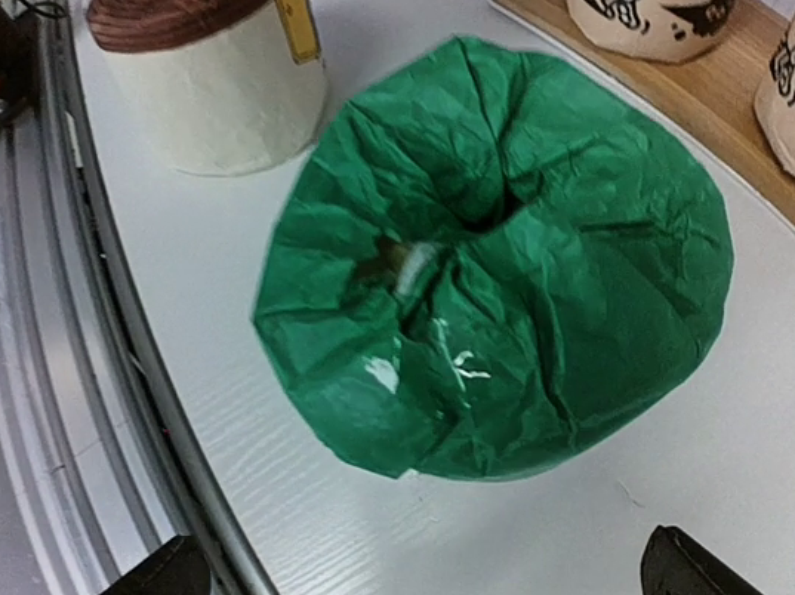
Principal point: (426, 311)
In cm, what are the coordinates of the brown-topped roll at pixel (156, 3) in a camera-aligned frame (x right, y down, z forward) whose origin is the gripper's fingertip point?
(-11.4, -18.3, 7.4)

